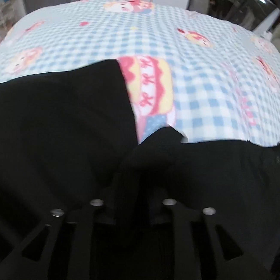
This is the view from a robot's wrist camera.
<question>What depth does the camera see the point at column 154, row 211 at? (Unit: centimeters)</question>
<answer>About 7.5 centimeters from the camera.</answer>
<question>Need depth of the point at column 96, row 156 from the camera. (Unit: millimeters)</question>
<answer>That's 128 millimeters.</answer>
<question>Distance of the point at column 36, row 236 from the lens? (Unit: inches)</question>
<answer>The point at column 36, row 236 sits about 1.5 inches away.</answer>
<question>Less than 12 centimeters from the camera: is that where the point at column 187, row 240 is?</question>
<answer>yes</answer>
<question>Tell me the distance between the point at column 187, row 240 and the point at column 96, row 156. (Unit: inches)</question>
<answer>About 4.3 inches apart.</answer>
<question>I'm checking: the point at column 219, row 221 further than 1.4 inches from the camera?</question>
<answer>yes</answer>
